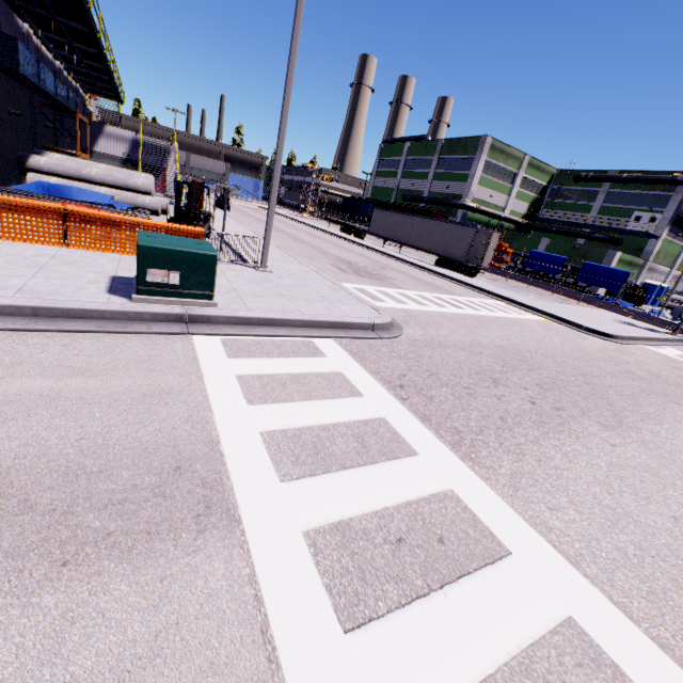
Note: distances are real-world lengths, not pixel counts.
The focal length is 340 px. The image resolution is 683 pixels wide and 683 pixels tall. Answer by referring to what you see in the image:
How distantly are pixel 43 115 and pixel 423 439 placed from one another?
29.0 metres

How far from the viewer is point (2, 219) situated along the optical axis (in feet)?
26.0

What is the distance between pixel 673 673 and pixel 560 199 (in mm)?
61213

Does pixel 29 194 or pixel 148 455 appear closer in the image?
pixel 148 455

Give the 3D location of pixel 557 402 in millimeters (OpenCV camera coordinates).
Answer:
(4467, 1268, 7059)

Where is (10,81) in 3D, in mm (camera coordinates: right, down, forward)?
(-15055, -11806, 15516)

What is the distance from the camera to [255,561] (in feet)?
8.75

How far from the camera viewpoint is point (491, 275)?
30953 mm

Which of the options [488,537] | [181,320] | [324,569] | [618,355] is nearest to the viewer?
[324,569]

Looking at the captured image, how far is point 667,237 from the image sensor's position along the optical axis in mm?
41656

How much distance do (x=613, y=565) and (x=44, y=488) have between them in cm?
533

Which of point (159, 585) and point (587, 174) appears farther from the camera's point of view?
point (587, 174)

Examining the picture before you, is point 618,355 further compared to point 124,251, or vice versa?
point 618,355

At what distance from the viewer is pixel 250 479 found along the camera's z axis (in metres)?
3.41

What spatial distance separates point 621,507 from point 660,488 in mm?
1218

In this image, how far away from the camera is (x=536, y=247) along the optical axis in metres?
45.4

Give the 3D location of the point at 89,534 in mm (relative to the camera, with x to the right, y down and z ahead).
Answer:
(-1910, 1458, 2584)

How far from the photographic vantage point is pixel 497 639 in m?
2.53

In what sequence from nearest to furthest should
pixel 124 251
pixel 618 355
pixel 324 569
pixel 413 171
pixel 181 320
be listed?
1. pixel 324 569
2. pixel 181 320
3. pixel 124 251
4. pixel 618 355
5. pixel 413 171

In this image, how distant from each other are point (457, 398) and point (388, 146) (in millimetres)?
64851

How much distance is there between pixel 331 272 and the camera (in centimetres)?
1538

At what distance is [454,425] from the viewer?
17.3 ft

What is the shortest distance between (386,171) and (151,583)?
67.0m
